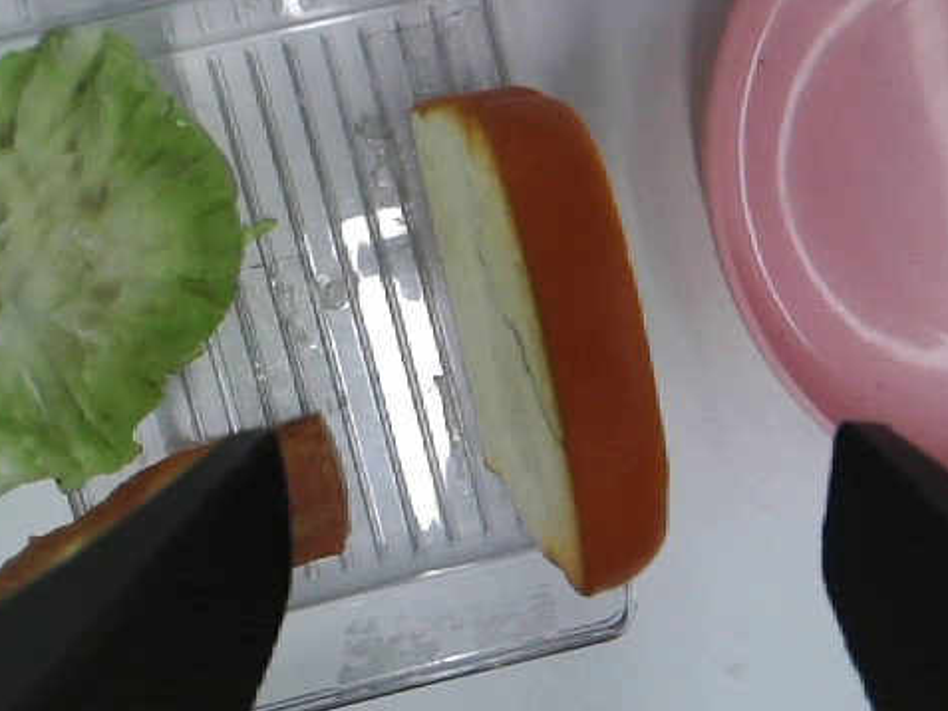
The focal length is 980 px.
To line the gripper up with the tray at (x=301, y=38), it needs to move 7 cm to the left.
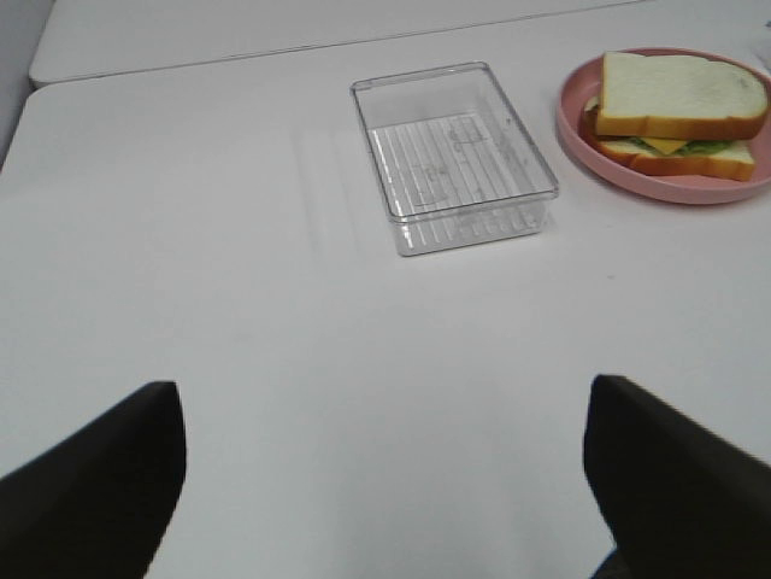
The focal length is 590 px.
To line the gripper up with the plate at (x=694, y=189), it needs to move 25 cm to the right.
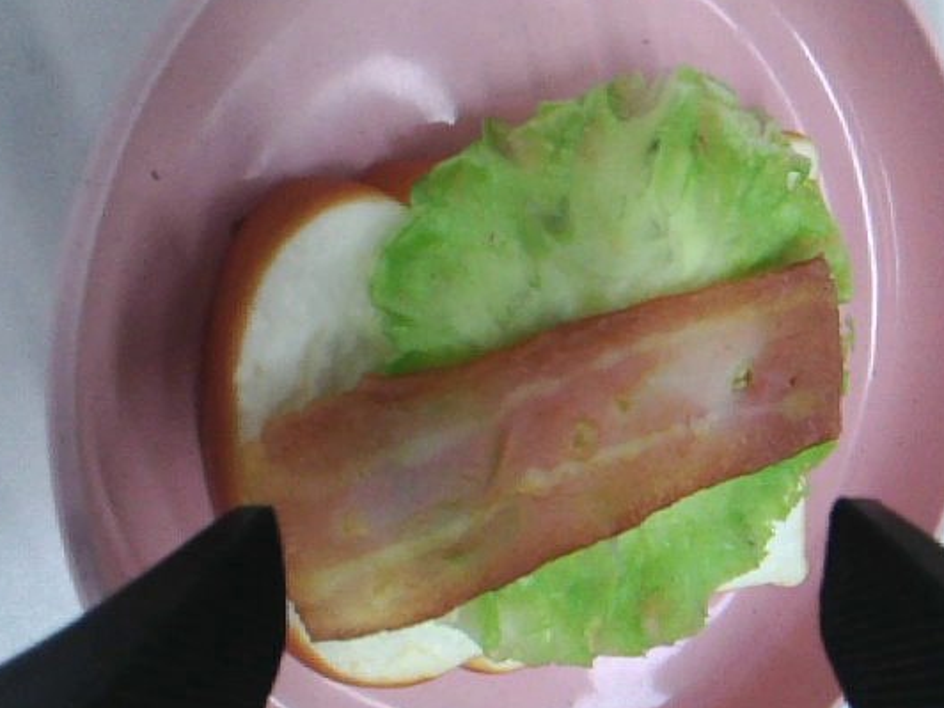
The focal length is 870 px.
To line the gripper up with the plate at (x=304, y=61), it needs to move 4 cm to the left.
